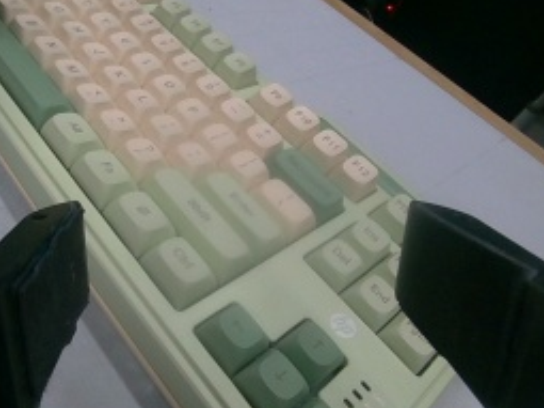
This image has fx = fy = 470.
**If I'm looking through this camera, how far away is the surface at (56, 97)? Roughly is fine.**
18 cm

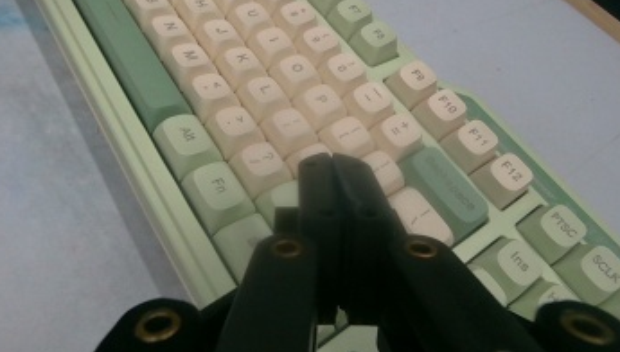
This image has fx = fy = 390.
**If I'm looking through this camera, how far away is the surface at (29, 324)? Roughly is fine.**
12 cm

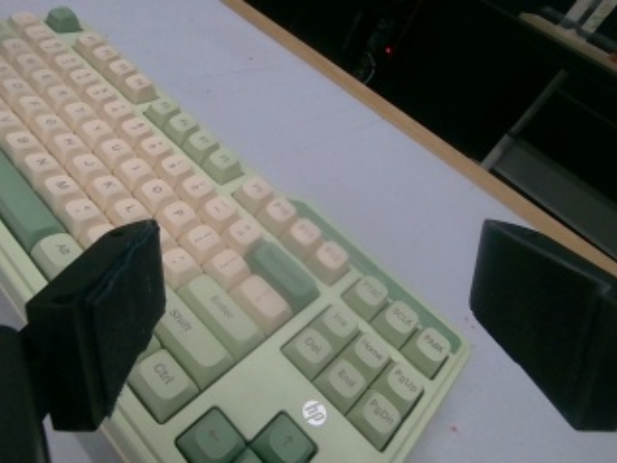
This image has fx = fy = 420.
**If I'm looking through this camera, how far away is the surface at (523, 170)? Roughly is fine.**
157 cm

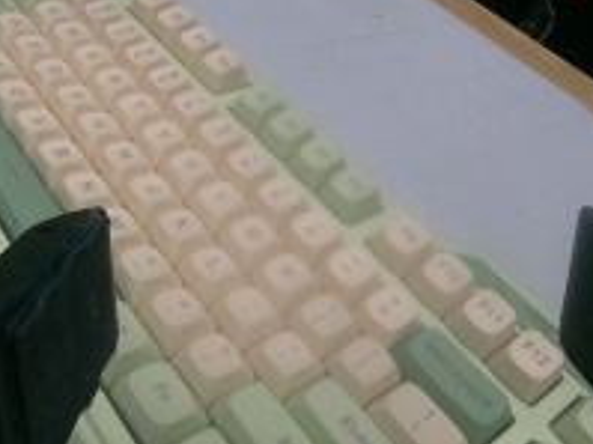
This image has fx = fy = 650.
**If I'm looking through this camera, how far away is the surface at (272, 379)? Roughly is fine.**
18 cm

